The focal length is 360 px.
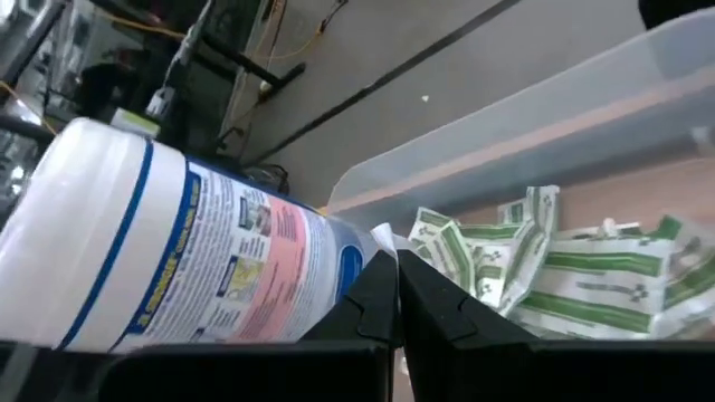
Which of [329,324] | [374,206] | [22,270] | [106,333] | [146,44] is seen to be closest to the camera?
[329,324]

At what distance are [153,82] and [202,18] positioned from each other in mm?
1312

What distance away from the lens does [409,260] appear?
3.75 inches

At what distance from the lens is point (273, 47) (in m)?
3.682

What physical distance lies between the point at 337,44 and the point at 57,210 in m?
2.718

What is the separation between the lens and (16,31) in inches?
113.66

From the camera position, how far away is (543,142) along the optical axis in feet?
0.562

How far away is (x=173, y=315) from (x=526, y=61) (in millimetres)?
1462

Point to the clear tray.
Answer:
(536,112)

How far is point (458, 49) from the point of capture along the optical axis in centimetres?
162.5

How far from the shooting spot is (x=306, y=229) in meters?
0.210

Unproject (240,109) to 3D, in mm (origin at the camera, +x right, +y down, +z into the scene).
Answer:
(-1251, -924, 3656)

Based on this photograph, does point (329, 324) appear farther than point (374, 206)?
No

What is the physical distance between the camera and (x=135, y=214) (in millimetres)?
148

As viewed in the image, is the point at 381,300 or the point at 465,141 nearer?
the point at 381,300

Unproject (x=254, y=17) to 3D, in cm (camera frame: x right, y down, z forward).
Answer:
(-133.7, -223.5, 436.2)

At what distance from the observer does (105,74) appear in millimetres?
3207

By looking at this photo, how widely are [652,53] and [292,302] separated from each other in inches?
7.30
